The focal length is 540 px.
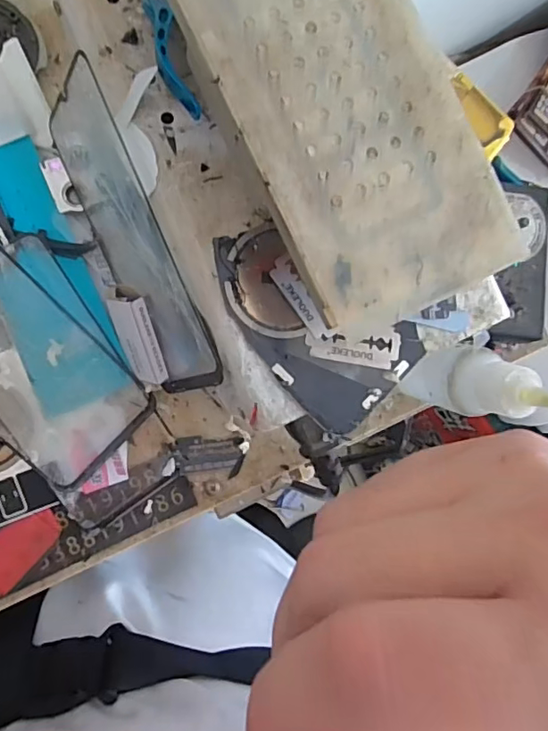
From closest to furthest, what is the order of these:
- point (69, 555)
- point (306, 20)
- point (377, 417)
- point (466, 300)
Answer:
1. point (306, 20)
2. point (466, 300)
3. point (69, 555)
4. point (377, 417)

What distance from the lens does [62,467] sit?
0.944 feet

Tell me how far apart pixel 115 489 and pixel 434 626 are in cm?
24.5

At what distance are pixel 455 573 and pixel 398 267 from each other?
12.3 cm

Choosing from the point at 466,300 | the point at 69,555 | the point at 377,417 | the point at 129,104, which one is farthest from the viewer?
the point at 377,417

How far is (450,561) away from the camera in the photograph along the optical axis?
105 mm

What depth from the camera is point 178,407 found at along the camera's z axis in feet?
1.022

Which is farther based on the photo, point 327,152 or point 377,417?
point 377,417

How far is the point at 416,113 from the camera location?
0.668 ft

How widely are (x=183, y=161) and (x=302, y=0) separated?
7.8 cm

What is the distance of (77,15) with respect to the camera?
23.4 centimetres

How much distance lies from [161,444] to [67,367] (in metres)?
0.068

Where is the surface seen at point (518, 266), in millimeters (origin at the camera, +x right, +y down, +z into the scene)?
(139, -58, 323)

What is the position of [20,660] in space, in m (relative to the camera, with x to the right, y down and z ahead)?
(-0.143, 0.166, 0.295)

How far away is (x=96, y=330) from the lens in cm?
28.6

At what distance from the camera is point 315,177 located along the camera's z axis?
0.640ft

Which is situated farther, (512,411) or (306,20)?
(512,411)

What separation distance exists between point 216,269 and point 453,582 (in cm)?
17.0

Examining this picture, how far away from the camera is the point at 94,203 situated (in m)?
0.286

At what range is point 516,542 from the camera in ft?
0.342

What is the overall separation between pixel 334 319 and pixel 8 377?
0.176 m

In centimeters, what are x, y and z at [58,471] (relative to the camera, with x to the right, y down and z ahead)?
(-11.8, 5.7, 28.4)
